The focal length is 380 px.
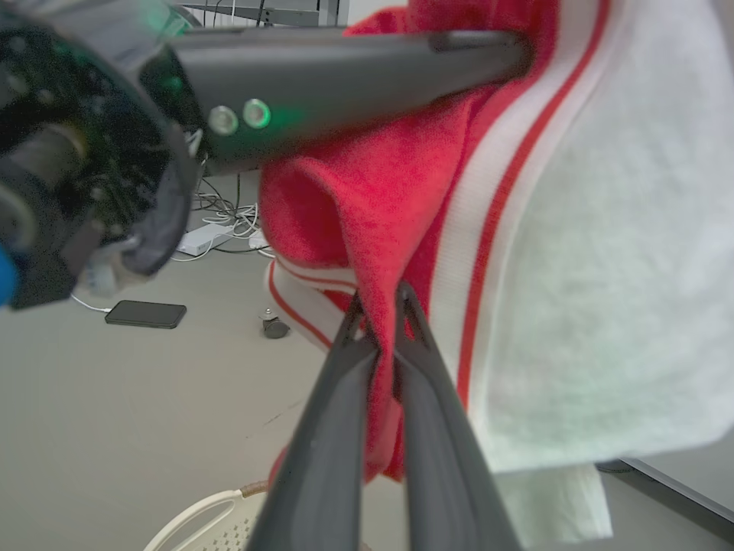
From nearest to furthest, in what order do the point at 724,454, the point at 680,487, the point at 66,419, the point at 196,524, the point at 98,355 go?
1. the point at 196,524
2. the point at 724,454
3. the point at 680,487
4. the point at 66,419
5. the point at 98,355

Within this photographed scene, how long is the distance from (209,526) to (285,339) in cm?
51.3

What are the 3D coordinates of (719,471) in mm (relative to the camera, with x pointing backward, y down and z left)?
(-533, 310, -555)

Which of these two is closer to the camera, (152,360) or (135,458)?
(135,458)

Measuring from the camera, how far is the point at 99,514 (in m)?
0.53

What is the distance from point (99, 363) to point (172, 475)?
33.3 cm

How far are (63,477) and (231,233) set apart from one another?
0.90 m

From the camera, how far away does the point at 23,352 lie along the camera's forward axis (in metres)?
0.79

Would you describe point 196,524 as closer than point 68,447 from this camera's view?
Yes

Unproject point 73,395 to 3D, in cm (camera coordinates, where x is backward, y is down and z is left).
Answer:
(-70.8, 22.3, 54.8)

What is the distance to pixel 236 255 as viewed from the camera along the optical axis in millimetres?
1235

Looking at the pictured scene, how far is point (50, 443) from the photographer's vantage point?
24.30 inches

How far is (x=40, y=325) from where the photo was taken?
864 millimetres

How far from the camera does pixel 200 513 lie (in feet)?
1.30

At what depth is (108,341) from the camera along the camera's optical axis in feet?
2.76

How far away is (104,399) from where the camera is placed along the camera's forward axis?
2.314 feet

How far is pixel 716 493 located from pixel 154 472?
0.90m
